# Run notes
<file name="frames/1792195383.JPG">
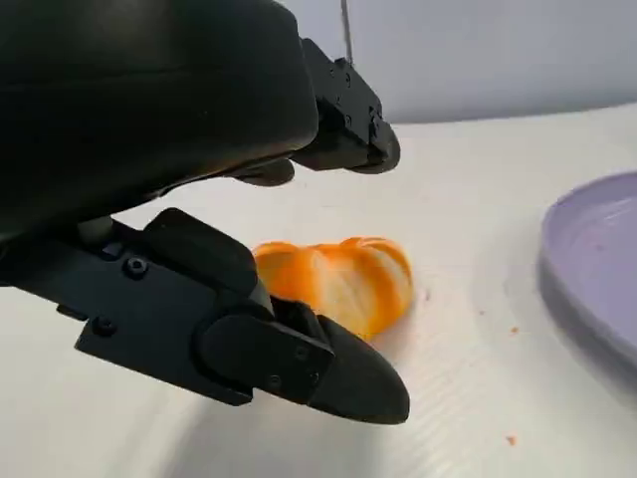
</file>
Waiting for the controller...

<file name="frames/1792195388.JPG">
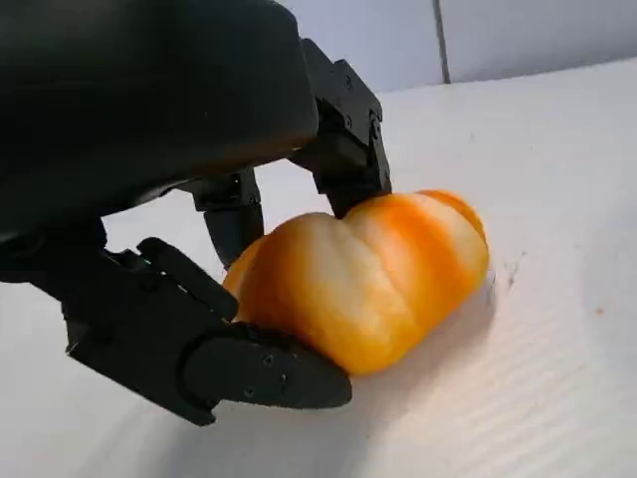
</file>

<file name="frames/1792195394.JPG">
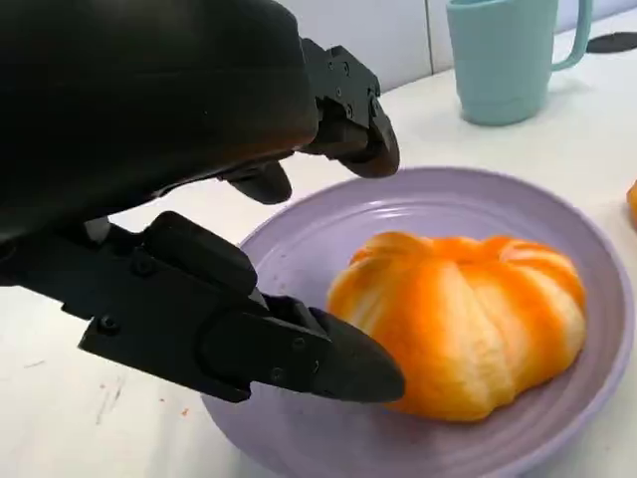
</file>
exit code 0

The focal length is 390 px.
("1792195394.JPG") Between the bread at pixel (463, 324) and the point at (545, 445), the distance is four centimetres.
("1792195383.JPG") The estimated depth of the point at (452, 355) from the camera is twenty centimetres.
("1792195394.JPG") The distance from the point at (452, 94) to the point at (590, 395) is thirty-one centimetres.
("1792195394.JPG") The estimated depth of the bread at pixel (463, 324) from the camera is thirteen centimetres.
